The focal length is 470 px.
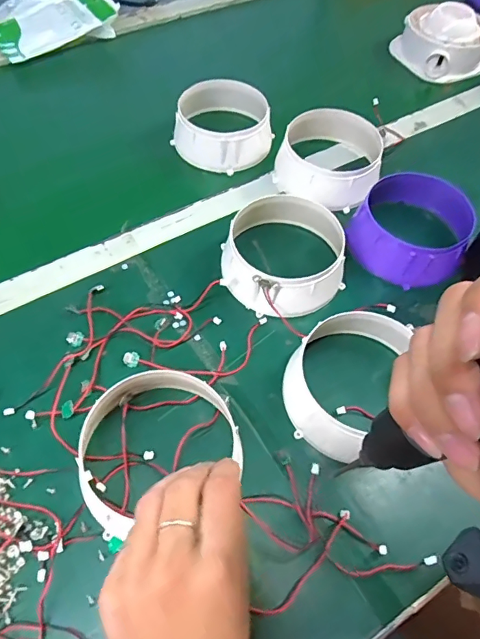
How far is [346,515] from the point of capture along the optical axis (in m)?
0.367

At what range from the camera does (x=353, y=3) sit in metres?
1.204

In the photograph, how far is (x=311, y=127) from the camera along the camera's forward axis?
0.610 m

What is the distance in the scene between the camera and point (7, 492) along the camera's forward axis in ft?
1.193

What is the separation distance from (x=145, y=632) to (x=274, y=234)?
0.405 m

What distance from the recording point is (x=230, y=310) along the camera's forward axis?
0.471 m

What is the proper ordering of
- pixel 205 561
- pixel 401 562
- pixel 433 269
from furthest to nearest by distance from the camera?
pixel 433 269 > pixel 401 562 > pixel 205 561

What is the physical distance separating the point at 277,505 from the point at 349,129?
453 mm

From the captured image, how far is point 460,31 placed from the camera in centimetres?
72.8

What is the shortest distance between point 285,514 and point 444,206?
0.382 m

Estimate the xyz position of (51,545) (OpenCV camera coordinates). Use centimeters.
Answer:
(-13.8, 16.6, 34.5)

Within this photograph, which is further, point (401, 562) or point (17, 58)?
point (17, 58)

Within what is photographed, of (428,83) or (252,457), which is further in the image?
(428,83)

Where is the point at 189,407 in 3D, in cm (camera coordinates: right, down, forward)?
(-4.5, 7.7, 41.2)

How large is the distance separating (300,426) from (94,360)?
0.639 ft

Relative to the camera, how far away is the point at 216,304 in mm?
472

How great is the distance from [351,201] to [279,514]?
1.158ft

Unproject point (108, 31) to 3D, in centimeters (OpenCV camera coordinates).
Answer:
(-20.4, -44.8, 73.2)

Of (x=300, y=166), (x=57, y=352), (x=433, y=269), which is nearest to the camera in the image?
(x=57, y=352)

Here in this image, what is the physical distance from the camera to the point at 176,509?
9.88 inches

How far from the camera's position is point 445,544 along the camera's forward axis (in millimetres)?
340

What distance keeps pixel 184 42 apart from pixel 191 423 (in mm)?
770

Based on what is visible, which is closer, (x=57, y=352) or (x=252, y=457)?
(x=252, y=457)
